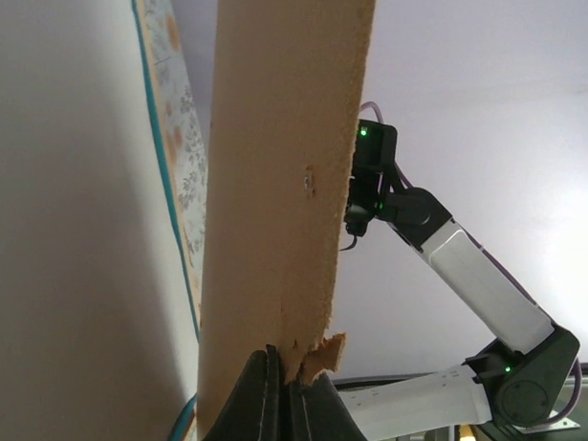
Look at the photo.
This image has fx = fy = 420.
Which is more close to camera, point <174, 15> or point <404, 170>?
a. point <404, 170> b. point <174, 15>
b

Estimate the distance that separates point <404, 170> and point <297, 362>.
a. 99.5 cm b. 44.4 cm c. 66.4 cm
c

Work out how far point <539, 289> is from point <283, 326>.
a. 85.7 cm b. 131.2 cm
a

